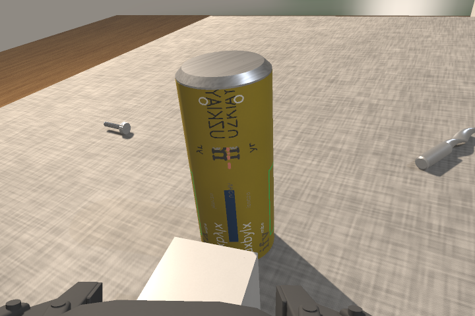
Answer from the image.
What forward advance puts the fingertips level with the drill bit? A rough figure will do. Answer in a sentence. The forward distance from the fingertips along the gripper's axis to the drill bit is 18 centimetres.
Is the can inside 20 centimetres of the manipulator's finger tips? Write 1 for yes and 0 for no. 1
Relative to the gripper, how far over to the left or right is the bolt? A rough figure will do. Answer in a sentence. The arm's lateral step to align the jaws with the bolt is 10 centimetres left.
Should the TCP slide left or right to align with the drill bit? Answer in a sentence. To grasp the drill bit, the jaws have to slide right.
